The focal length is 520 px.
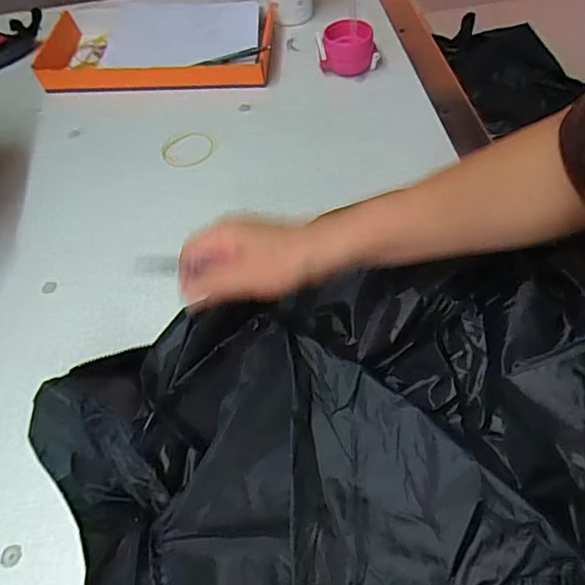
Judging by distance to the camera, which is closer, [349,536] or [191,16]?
[349,536]

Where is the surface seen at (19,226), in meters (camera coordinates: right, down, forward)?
(-0.301, -0.074, 0.599)

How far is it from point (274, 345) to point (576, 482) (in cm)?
23.5

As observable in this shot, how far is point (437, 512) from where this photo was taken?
1.184ft

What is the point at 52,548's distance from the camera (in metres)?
0.410

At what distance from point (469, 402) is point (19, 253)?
48.0 cm

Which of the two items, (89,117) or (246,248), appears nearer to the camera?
(246,248)

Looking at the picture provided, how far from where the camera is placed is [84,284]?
0.552 meters

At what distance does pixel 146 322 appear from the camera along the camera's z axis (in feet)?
1.705

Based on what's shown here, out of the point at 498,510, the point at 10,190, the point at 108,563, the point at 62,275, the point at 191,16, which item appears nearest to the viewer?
the point at 498,510

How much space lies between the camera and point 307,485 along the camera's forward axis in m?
0.383

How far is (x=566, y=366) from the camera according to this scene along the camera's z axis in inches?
14.78

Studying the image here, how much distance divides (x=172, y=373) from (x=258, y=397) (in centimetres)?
6.9

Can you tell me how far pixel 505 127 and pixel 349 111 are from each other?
64.2cm

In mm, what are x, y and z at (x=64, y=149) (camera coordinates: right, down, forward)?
(-286, -181, 671)

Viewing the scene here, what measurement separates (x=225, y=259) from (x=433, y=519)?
0.227 meters

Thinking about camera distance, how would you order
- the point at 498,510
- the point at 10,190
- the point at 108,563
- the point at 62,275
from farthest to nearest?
the point at 10,190 > the point at 62,275 > the point at 108,563 > the point at 498,510

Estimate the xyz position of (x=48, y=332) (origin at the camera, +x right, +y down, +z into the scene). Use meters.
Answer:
(-0.233, 0.038, 0.522)

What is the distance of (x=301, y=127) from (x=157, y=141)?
0.178 metres

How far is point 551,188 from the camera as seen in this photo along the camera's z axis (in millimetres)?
357

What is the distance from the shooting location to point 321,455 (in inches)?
15.42

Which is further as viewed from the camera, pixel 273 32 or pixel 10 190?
pixel 273 32

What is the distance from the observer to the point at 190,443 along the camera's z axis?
1.378ft
